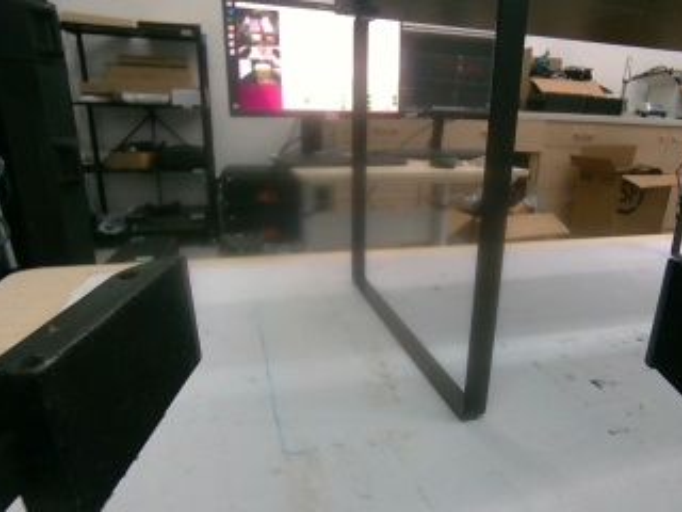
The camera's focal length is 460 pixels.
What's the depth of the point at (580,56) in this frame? 248 centimetres
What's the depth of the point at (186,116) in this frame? 297 centimetres
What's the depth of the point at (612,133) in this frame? 184 centimetres
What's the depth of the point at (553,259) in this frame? 46 centimetres
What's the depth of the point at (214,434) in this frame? 21 centimetres
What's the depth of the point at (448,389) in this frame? 23 centimetres
